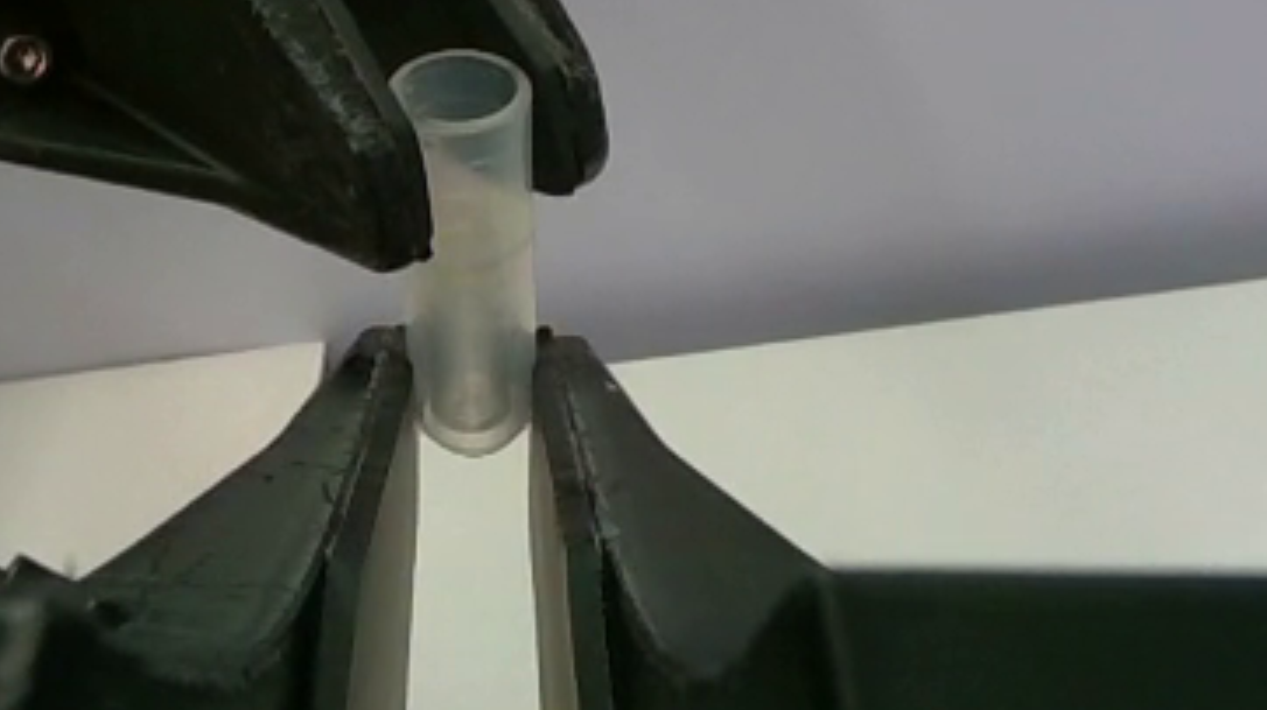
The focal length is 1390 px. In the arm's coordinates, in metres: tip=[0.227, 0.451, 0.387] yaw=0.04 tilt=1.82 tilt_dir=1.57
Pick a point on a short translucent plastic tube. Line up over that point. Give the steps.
Short translucent plastic tube: at (470, 299)
Going straight down, the gripper lands at: (471, 361)
Gap right in the image ~ 0.004 m
Gap up in the image ~ -0.014 m, after correcting for the viewing angle (in raw pixels, the point is above the landing spot)
Image right, in the arm's axes = (cos(yaw), sin(yaw)) = (cos(0.04), sin(0.04)) = (0.999, 0.040)
Image up, in the arm's axes = (-sin(yaw), cos(yaw)) = (-0.040, 0.999)
Move = gap right * image right + gap up * image up = 0.004 * (0.999, 0.040) + (-0.014) * (-0.040, 0.999) = (0.005, -0.014) m
Target = tip + move = (0.227, 0.451) + (0.005, -0.014) = (0.232, 0.437) m
Length of the move = sqrt(0.005**2 + (-0.014)**2) = 0.015 m
Lined up before moving (within 0.02 m)? 0.015 < 0.02, so yes
